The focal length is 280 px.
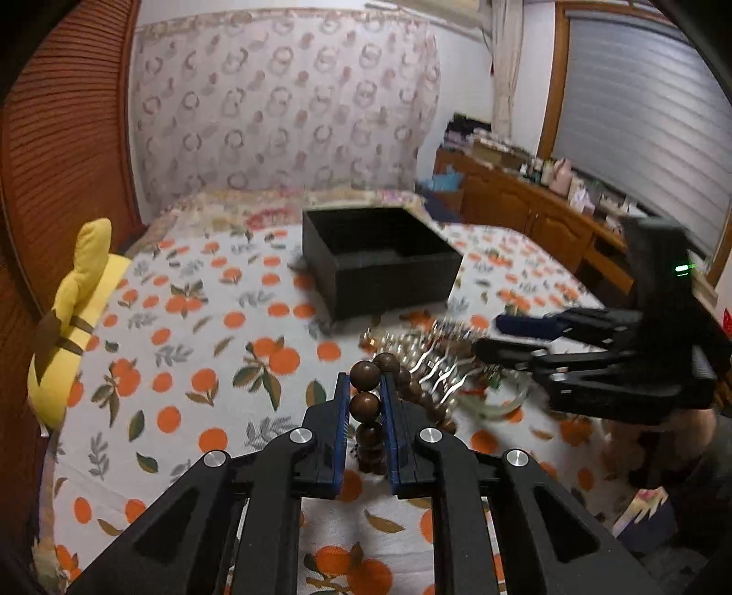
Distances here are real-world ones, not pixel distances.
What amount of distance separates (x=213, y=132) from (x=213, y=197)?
82.5 cm

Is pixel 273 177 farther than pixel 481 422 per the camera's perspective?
Yes

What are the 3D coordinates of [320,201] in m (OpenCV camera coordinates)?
(-0.214, -0.525, 1.264)

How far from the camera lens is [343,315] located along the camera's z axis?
246mm

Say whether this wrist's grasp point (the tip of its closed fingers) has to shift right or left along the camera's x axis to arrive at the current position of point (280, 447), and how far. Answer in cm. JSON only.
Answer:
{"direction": "left", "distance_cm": 2.4}

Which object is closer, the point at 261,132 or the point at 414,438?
the point at 414,438

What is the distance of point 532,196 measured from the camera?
1309 mm

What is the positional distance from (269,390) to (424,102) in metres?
2.341

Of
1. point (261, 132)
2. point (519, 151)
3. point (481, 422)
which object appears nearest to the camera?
point (481, 422)

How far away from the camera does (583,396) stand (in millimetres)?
104

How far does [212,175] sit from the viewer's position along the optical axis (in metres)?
1.659

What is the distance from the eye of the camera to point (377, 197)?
1.395 m

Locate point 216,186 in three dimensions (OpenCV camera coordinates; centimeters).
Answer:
(-110.4, -92.6, 171.8)

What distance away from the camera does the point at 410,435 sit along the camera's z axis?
81 millimetres

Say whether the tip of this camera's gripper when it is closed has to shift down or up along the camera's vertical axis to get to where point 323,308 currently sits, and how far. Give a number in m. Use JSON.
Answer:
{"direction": "up", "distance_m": 0.038}

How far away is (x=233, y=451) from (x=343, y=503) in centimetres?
7.5

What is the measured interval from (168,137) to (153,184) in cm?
38.0

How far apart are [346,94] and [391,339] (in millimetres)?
2092

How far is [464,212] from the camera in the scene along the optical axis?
6.222 ft

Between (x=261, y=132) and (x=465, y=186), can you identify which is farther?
(x=465, y=186)

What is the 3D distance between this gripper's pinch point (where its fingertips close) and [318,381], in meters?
0.079

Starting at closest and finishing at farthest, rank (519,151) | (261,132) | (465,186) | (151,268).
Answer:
1. (151,268)
2. (519,151)
3. (261,132)
4. (465,186)

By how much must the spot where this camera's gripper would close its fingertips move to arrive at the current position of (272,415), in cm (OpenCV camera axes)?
(-6.2, 3.5, 4.3)

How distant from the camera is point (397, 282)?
9.59 inches

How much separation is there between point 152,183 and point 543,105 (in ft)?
9.639

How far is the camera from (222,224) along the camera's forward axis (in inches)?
39.10

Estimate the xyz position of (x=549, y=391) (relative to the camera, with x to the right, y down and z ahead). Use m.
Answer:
(0.095, 0.041, 0.119)
